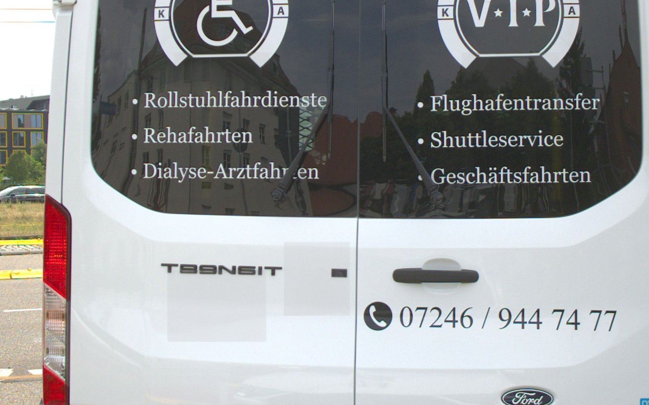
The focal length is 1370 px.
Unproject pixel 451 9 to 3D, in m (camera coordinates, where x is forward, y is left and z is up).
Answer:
(3.79, -0.35, 0.53)

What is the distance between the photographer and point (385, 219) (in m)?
3.84

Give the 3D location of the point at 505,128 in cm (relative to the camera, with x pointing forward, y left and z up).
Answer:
(382, -50, 21)

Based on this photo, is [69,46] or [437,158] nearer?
[437,158]

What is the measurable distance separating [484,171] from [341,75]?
0.48 meters

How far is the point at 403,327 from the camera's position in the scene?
379 centimetres

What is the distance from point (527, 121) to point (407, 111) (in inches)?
13.1

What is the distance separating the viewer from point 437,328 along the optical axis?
149 inches

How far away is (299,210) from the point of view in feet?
12.7

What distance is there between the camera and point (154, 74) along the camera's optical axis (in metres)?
4.11

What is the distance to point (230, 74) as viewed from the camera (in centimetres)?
407

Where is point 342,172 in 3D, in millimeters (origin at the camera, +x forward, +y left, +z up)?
(3876, -51, 86)

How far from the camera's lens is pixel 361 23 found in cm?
378

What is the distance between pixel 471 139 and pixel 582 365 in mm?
692

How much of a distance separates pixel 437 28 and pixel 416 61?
16 cm

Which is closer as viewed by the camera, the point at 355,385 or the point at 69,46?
the point at 355,385

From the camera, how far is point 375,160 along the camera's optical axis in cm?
386

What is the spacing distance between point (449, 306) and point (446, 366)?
164 mm

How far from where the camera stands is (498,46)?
12.8 ft

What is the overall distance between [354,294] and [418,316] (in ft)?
0.62
